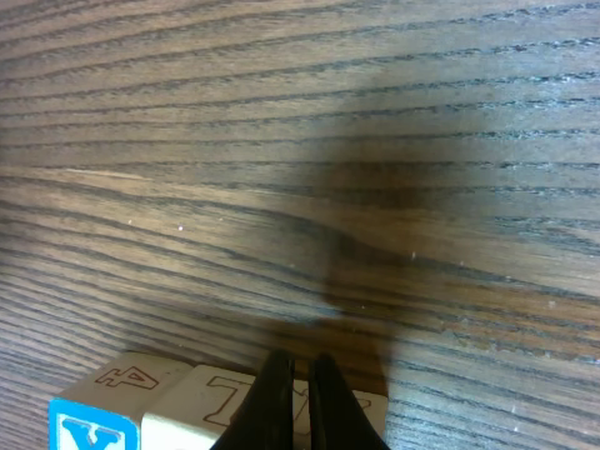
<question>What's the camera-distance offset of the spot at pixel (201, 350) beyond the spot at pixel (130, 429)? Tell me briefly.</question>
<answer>Something like 2.6 cm.</answer>
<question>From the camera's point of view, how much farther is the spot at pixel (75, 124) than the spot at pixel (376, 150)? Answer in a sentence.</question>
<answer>I'd say 2.8 cm.</answer>
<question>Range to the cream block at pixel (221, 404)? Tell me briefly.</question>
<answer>About 11.2 cm.</answer>
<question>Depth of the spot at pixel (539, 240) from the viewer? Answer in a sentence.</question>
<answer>It's about 9.8 cm away.</answer>
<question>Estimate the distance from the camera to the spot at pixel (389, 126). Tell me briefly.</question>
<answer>Roughly 10.6 cm.</answer>
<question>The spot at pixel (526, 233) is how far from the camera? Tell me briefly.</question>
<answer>9.9 cm, roughly.</answer>
